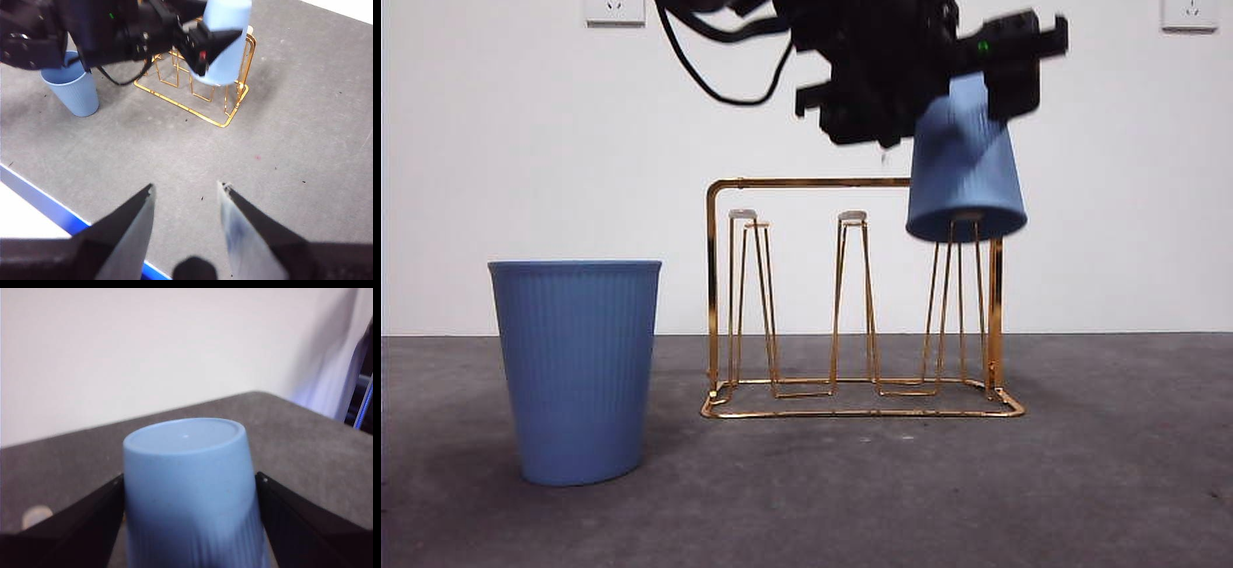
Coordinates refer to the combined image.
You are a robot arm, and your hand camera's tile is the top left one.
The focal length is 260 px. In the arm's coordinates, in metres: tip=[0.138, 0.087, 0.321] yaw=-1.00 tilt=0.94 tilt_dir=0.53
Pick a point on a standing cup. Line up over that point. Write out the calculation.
Standing cup: at (74, 87)
Spot straight below the gripper: (178, 268)
Error right in the picture ≈ -0.183 m
Error up in the picture ≈ 0.260 m
Picture right, in the arm's axes = (cos(yaw), sin(yaw)) = (cos(-1.00), sin(-1.00)) = (0.540, -0.841)
Picture up, in the arm's axes = (-sin(yaw), cos(yaw)) = (0.841, 0.540)
Move = error right × picture right + error up × picture up = -0.183 × (0.540, -0.841) + 0.260 × (0.841, 0.540) = (0.120, 0.294) m
Target = tip + move = (0.138, 0.087) + (0.120, 0.294) = (0.258, 0.381) m
Distance to move = √(0.120² + 0.294²) = 0.318 m
Lined up to begin with (within 0.02 m)? 0.318 ≥ 0.02, so no
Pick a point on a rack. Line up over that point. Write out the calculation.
Rack: at (225, 124)
Spot straight below the gripper: (178, 268)
Error right in the picture ≈ 0.085 m
Error up in the picture ≈ 0.256 m
Picture right, in the arm's axes = (cos(yaw), sin(yaw)) = (cos(-1.00), sin(-1.00)) = (0.540, -0.841)
Picture up, in the arm's axes = (-sin(yaw), cos(yaw)) = (0.841, 0.540)
Move = error right × picture right + error up × picture up = 0.085 × (0.540, -0.841) + 0.256 × (0.841, 0.540) = (0.261, 0.067) m
Target = tip + move = (0.138, 0.087) + (0.261, 0.067) = (0.399, 0.154) m
Distance to move = √(0.261² + 0.067²) = 0.269 m
Lined up to begin with (within 0.02 m)? 0.269 ≥ 0.02, so no
